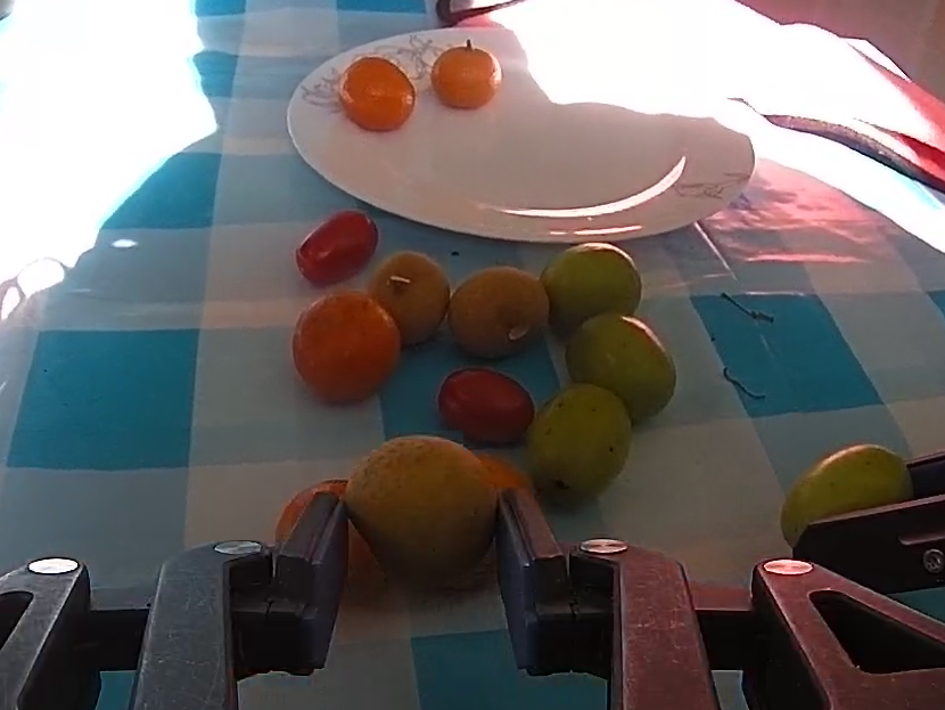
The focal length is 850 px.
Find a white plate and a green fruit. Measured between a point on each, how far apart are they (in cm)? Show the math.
White plate: pixel (537, 170), depth: about 34.6 cm
Green fruit: pixel (619, 355), depth: about 23.9 cm
Difference across the image: about 7.1 cm
Depth difference = 34.6 - 23.9 = 10.7 cm
Total distance = sqrt(difference across the image^2 + depth difference^2) = sqrt(7.1^2 + 10.7^2) = 12.8 cm
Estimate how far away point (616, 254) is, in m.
0.267
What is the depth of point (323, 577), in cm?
11.5
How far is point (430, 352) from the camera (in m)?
0.266
